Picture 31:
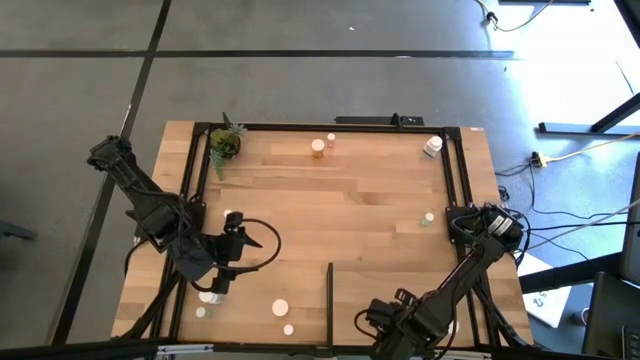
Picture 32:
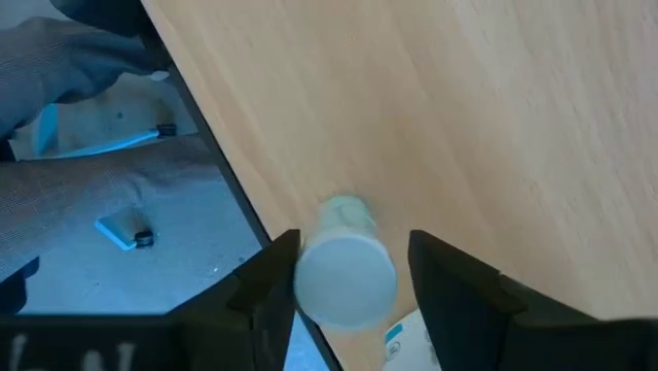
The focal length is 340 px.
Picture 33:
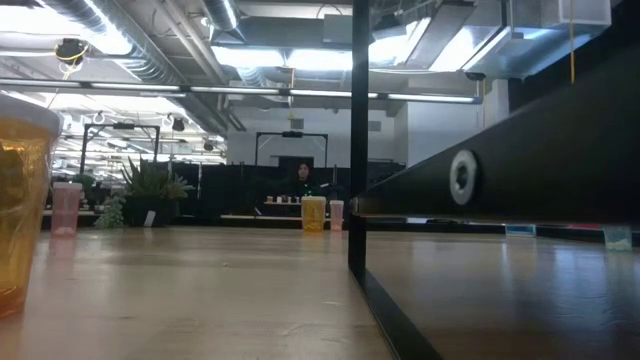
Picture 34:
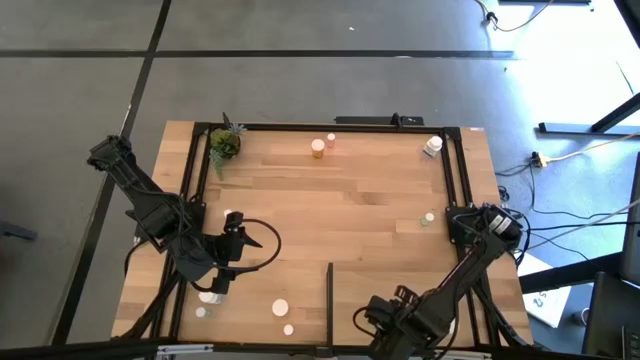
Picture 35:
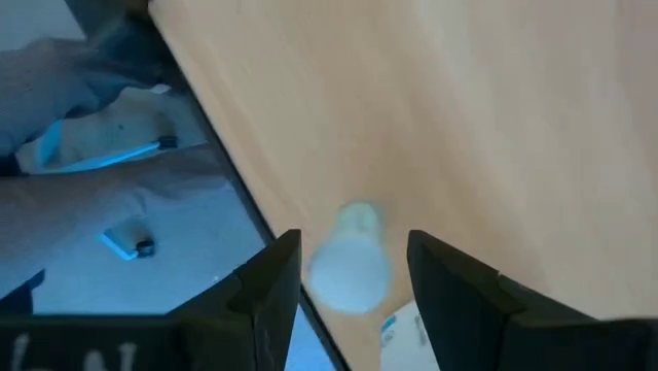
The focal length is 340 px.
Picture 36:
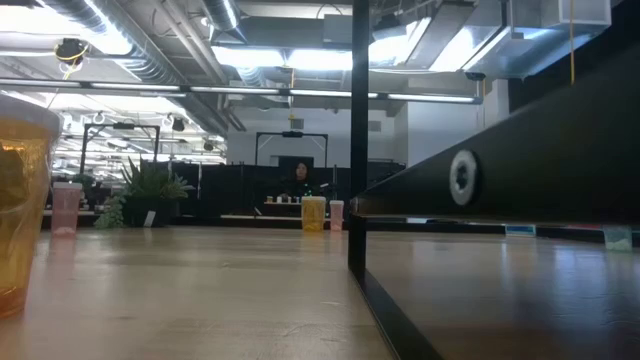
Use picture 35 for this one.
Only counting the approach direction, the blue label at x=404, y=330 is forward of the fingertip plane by 1 inch.
